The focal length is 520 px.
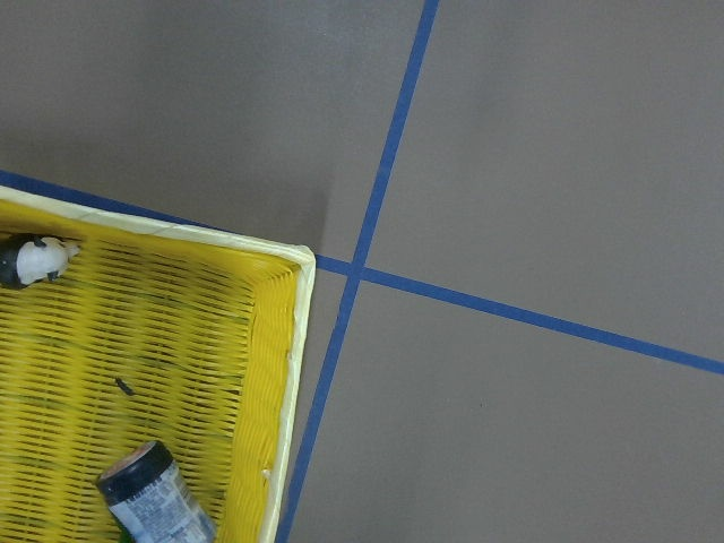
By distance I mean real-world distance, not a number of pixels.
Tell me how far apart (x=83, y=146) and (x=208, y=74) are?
102 mm

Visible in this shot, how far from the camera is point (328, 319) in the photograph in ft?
1.296

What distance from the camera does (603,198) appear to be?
1.352 ft

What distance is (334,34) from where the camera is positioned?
379mm

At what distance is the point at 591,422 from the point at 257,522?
273 millimetres

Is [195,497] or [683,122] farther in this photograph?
[683,122]

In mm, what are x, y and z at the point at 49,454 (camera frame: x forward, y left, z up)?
(367, 221, -131)

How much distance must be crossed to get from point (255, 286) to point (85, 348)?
127 mm

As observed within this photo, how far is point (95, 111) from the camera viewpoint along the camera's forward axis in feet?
1.199

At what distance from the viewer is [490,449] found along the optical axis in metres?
0.418

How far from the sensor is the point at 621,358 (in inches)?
16.73

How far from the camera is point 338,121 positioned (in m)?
0.384

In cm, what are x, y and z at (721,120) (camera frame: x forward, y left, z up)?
(41.8, -28.9, 12.0)

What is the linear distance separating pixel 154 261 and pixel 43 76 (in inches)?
5.85

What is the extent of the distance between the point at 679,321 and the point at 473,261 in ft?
0.600

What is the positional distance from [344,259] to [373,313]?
4.7 cm

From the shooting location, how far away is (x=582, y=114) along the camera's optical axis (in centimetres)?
40.4

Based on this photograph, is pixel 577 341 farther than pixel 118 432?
Yes

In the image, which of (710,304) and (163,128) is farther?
(710,304)

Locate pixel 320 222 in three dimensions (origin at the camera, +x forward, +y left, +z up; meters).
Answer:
(0.389, 0.031, 0.035)

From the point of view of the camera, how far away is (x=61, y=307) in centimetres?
36.2
